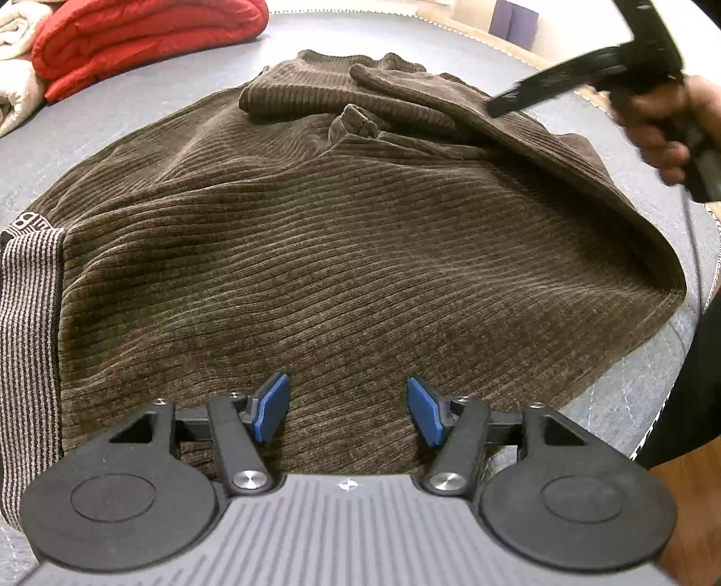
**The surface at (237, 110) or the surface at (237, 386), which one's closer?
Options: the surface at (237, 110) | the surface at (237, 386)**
the surface at (237, 386)

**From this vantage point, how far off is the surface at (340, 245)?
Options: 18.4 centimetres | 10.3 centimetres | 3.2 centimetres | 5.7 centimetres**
18.4 centimetres

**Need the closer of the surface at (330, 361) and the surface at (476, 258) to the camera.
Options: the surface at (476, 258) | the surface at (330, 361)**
the surface at (330, 361)

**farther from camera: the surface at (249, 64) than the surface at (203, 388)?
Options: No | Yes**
Yes

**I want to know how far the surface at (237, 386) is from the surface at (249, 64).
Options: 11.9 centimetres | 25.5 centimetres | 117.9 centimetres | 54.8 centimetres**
54.8 centimetres

